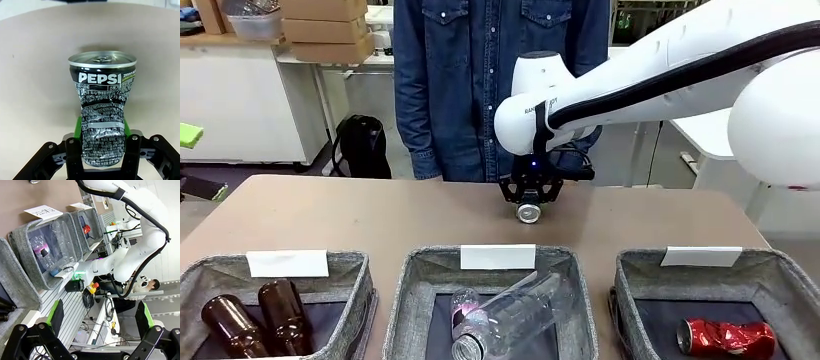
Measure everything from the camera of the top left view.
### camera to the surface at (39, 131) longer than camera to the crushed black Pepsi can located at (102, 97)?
yes

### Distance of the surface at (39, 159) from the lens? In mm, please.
Close to 85mm.

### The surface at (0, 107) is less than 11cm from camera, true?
no

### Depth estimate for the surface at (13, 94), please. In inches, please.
About 6.1in from the camera.

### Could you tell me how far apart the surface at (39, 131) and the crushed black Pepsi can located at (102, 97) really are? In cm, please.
Just about 11.4cm.

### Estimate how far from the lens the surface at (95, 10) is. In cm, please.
Roughly 11.6cm.

